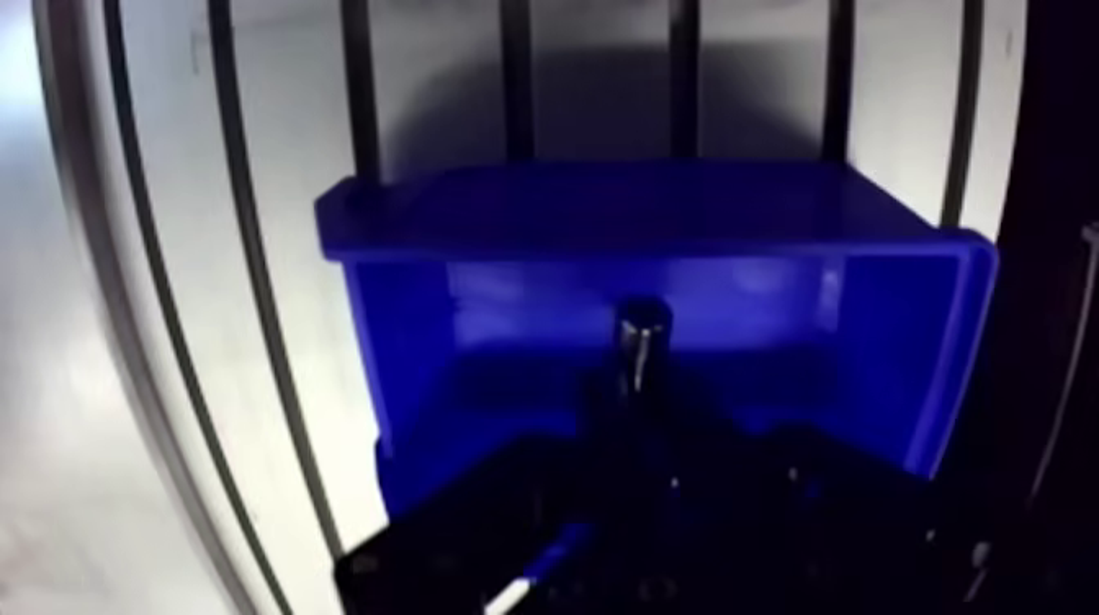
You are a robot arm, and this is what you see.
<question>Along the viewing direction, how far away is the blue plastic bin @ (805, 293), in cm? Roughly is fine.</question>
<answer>20 centimeters</answer>
